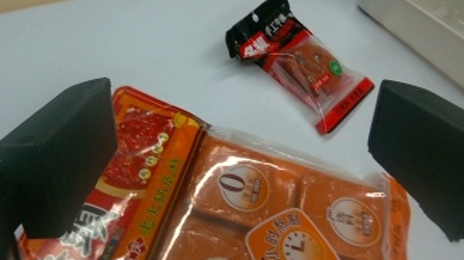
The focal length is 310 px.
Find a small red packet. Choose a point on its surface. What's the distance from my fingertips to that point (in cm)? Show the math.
Where the fingertips would meet: pixel (236, 96), depth ≈ 10.8 cm
Small red packet: pixel (270, 41), depth ≈ 33.4 cm
Forward = object depth − fingertip depth = 33.4 − 10.8 = 22.6 cm
Right of the fingertips ≈ 4.7 cm
Down from the fingertips ≈ -7.0 cm
Total distance = √(forward² + right² + down²) = √(22.6² + 4.7² + (-7.0)²) = 24.1 cm
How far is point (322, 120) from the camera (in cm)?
28.2
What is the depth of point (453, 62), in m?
0.342
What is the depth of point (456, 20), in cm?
43.4
